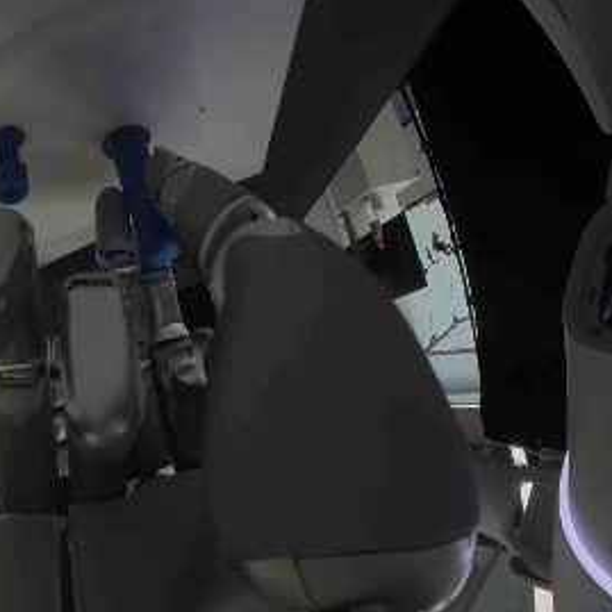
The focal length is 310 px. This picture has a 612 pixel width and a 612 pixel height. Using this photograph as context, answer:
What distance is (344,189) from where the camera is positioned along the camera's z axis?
1.650 metres

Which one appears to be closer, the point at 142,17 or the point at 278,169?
the point at 142,17

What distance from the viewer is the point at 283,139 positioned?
20.4 centimetres

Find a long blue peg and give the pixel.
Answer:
(135, 192)

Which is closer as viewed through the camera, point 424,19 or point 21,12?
point 21,12

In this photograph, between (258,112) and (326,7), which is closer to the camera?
(326,7)

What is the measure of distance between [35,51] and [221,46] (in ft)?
0.226

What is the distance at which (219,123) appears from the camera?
0.478ft

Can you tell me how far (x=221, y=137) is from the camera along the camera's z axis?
160 millimetres

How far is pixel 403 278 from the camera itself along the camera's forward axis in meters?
1.743

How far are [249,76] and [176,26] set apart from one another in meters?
0.051

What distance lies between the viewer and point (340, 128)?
0.766ft

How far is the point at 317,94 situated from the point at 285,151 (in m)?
0.059

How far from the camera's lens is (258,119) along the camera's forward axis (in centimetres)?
16.3

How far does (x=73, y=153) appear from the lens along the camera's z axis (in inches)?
3.85

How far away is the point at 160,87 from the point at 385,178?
1.695 m

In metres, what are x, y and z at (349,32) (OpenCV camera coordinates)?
(0.027, -0.105, 0.129)

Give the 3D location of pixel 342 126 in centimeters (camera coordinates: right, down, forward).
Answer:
(3.3, -11.3, 23.1)
